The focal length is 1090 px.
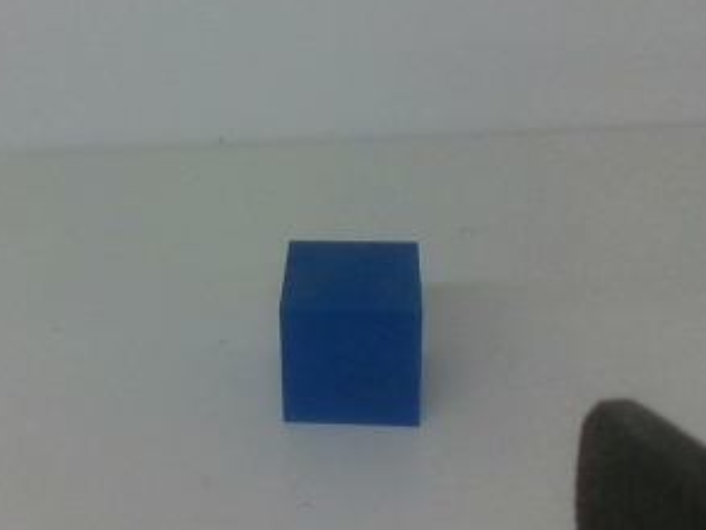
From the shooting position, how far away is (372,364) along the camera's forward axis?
0.402 meters

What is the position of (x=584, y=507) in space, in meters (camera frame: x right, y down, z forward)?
(0.024, 0.026, 0.122)

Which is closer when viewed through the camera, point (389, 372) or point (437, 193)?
point (389, 372)

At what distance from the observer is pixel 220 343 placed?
46.7 cm

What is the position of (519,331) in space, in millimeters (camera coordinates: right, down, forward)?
(69, 28, 473)

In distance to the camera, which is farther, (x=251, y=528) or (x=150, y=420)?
(x=150, y=420)

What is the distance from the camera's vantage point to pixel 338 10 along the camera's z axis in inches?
24.17

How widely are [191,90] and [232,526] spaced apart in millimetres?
328

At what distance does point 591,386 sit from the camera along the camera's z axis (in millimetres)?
439

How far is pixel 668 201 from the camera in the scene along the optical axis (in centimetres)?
57.6

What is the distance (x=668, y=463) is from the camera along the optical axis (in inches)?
4.08

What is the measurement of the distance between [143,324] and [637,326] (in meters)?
0.211

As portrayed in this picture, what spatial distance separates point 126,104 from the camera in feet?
2.082

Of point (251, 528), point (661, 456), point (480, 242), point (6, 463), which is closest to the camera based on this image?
point (661, 456)

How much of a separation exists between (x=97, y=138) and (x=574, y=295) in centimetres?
30.4

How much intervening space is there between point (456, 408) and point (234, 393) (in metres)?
0.086

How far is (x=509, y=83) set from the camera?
0.643m

